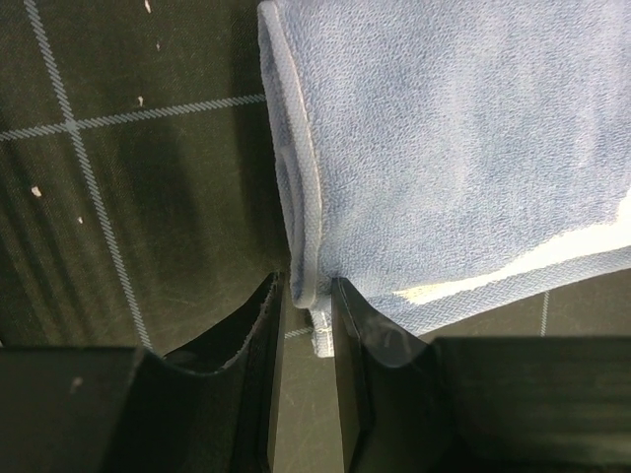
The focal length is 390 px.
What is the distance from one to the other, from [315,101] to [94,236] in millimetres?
100

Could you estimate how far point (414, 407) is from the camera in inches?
1.75

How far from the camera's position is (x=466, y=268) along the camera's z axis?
0.17m

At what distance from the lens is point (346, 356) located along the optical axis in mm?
86

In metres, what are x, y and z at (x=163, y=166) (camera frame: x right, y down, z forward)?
(-0.059, -0.028, 0.149)

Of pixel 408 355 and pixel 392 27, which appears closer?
pixel 408 355

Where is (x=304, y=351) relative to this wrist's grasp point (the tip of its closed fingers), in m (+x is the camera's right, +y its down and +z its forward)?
(-0.003, 0.038, 0.043)

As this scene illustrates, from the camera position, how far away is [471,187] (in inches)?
6.24

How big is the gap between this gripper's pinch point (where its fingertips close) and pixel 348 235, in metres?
0.03

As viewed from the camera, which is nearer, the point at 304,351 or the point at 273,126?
the point at 273,126

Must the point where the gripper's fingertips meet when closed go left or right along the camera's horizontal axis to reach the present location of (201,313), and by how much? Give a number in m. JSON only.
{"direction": "left", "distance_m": 0.048}

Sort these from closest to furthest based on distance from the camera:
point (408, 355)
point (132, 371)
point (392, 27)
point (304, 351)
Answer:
point (132, 371) < point (408, 355) < point (392, 27) < point (304, 351)

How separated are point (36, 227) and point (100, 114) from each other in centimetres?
4.9

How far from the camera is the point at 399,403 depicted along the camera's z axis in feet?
0.16

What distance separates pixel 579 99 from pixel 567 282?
0.327ft

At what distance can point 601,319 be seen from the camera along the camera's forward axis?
0.795 ft

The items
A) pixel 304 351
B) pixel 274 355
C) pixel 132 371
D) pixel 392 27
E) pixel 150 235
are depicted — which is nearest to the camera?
pixel 132 371

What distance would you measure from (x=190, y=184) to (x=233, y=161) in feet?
0.06

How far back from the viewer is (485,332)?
220mm

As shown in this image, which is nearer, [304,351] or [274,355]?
[274,355]

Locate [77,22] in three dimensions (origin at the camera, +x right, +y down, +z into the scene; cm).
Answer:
(-8.0, -7.2, 12.8)

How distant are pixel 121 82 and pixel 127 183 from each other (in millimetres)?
36

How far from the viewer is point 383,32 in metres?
0.13

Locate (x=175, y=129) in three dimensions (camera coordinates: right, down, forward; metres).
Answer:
(-0.053, -0.041, 0.146)

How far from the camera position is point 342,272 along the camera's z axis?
153 millimetres

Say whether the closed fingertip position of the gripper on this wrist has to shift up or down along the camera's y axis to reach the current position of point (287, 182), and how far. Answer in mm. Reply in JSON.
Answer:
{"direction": "up", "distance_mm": 39}
